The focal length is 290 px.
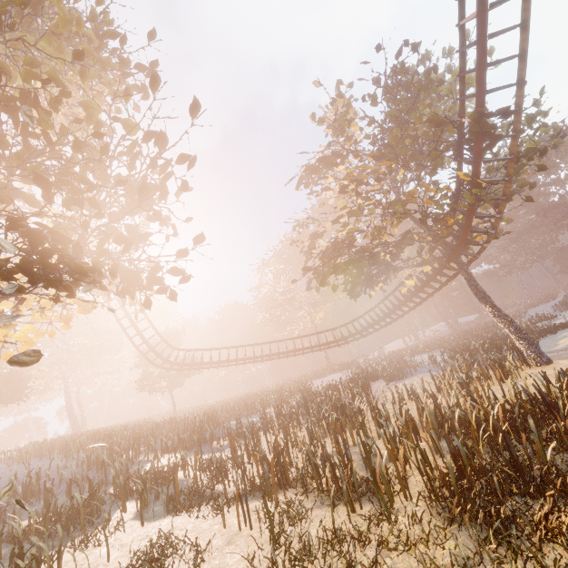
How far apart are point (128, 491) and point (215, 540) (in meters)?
5.30

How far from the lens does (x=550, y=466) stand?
5.60m

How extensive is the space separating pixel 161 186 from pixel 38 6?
5606mm

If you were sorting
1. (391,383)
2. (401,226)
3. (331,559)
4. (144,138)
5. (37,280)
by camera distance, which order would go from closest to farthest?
(331,559) < (37,280) < (144,138) < (391,383) < (401,226)

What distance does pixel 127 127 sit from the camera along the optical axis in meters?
6.78

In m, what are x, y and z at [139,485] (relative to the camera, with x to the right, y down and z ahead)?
(-4.67, 6.51, 9.31)

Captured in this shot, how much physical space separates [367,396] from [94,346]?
3878 centimetres

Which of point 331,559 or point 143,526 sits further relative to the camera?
point 143,526

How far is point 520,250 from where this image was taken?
7864cm

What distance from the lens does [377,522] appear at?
548 centimetres

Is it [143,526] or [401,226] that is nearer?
[143,526]

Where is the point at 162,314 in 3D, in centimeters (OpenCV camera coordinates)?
(-2706, 677, 6448)

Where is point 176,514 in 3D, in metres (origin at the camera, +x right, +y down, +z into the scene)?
(-3.03, 6.47, 8.13)

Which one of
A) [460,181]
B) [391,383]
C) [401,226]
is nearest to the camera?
[460,181]

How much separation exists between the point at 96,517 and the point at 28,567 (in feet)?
9.33

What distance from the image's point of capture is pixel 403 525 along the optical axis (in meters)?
5.36

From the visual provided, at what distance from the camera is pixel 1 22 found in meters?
4.15

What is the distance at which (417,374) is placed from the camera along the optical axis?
872 inches

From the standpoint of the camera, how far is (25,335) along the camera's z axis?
9021mm

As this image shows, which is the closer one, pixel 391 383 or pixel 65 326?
pixel 65 326

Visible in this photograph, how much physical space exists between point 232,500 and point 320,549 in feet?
11.5

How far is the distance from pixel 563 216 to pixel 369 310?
45.2 meters

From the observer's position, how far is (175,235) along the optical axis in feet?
28.1
